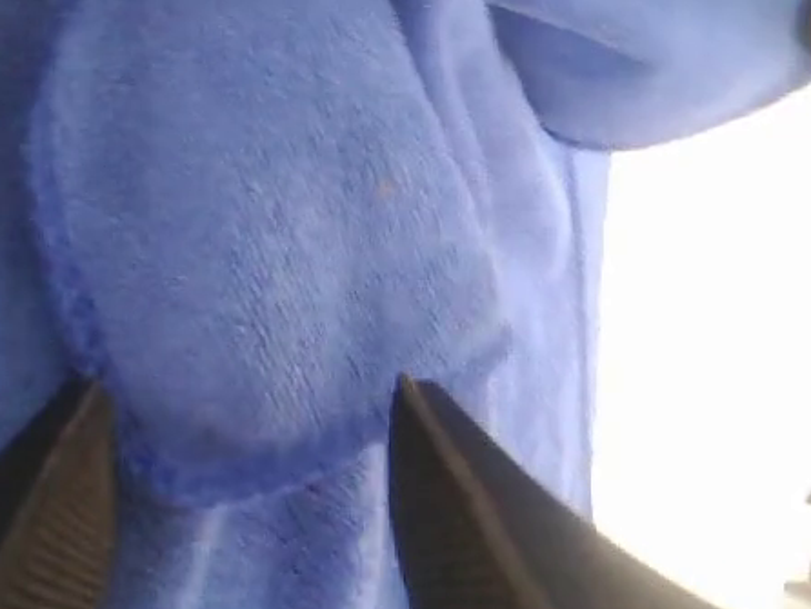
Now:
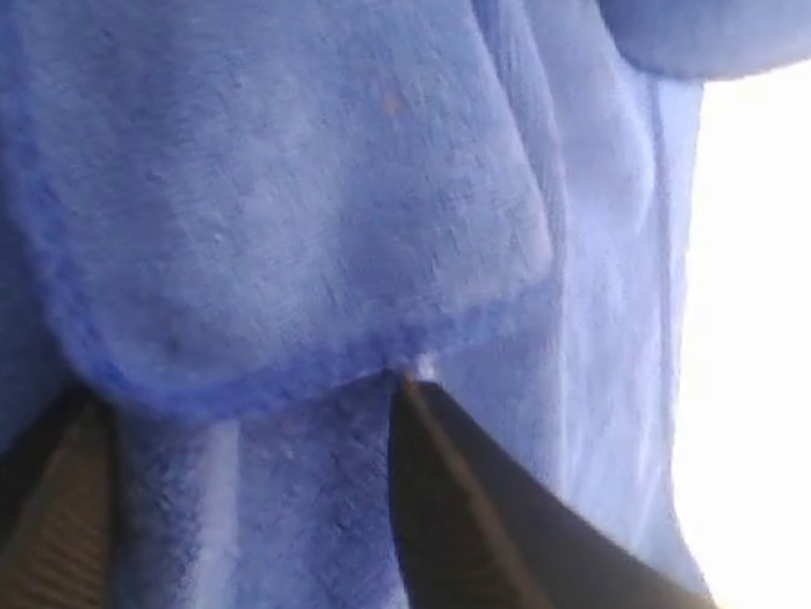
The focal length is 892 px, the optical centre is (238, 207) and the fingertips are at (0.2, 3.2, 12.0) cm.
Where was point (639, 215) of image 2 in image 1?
[556, 262]
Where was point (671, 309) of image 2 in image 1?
[588, 347]
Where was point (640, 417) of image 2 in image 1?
[562, 445]
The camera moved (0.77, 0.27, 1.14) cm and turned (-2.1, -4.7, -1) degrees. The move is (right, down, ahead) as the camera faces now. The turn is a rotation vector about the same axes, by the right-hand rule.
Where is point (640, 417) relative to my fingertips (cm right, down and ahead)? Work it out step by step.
In image 1: (562, 445)
Lens distortion: small
With the camera's turn undone = (562, 445) rotated by (2.1, 4.7, 1) degrees = (640, 424)
Disparity in y = 424 - 417 = 7 px, too small to triangulate
Depth ≈ 22.6 cm
Right of the camera = (x - centre x) · depth / focal length = (640 - 238) · 22.6 / 892 = 10.2 cm
Down from the camera = (y - centre y) · depth / focal length = (417 - 207) · 22.6 / 892 = 5.3 cm
Offset = (right, down, depth) - fingertips = (10.2, 5.3, 22.6) - (0.2, 3.2, 12.0) = (10.0, 2.1, 10.6) cm
Is that point where the fingertips would close? no
